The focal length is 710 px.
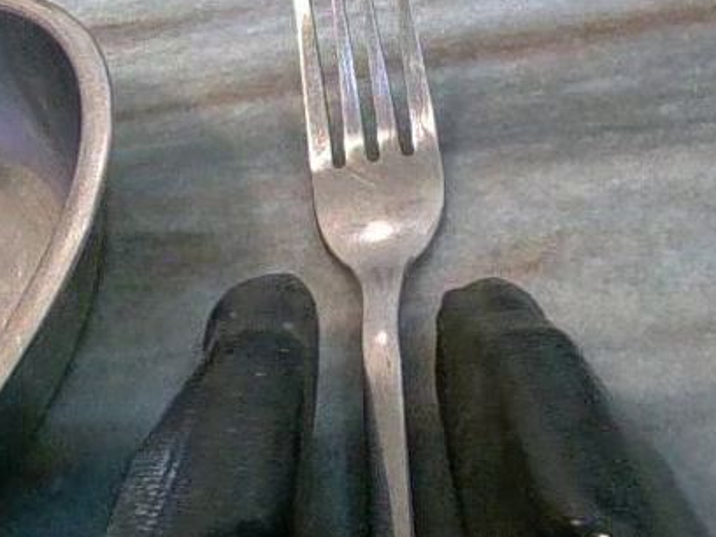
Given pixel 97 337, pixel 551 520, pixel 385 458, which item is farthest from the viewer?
pixel 97 337

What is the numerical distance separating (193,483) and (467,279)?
6.4cm

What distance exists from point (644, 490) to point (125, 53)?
0.499ft

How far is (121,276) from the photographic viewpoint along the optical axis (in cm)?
12.5

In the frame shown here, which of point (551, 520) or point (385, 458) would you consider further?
point (385, 458)

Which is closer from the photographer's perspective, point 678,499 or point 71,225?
point 678,499

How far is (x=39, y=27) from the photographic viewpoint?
0.435 feet

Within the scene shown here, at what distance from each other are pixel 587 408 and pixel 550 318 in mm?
29

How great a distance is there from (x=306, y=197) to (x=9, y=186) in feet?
0.20

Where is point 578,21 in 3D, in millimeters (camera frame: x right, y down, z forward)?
(44, -49, 145)

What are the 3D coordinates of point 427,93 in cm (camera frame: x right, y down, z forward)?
(1.3, -3.3, 13.6)

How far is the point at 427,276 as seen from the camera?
0.12 metres

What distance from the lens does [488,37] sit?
14.6 cm

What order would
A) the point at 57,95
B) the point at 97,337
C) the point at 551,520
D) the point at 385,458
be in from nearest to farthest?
the point at 551,520
the point at 385,458
the point at 97,337
the point at 57,95

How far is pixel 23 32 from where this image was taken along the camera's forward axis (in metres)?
0.14

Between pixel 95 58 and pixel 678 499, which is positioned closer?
pixel 678 499

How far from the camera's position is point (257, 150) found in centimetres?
13.8

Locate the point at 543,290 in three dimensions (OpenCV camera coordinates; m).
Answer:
(0.027, 0.003, 0.107)

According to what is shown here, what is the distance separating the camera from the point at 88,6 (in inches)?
7.66

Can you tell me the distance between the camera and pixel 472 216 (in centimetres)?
11.9

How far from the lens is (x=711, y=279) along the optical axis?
10.3cm

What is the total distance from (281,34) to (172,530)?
0.13 meters
